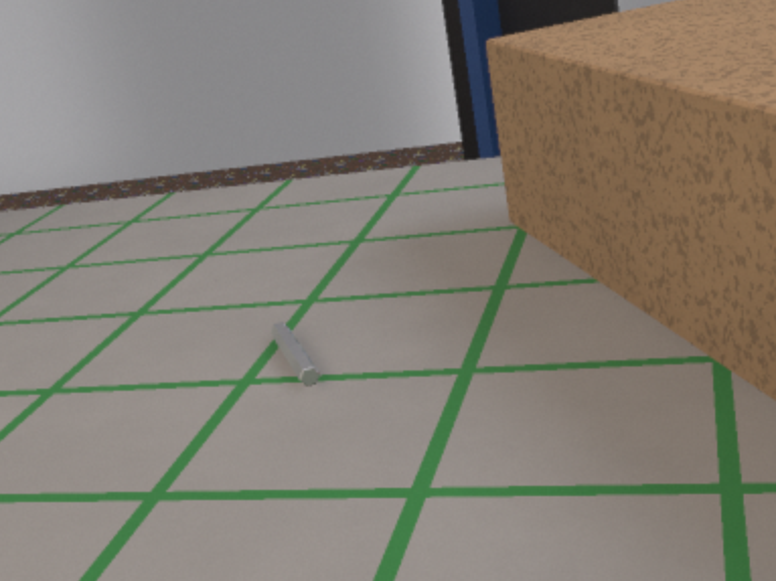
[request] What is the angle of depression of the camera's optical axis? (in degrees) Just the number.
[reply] 19
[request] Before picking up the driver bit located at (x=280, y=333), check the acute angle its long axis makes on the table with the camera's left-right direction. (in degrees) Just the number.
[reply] 73
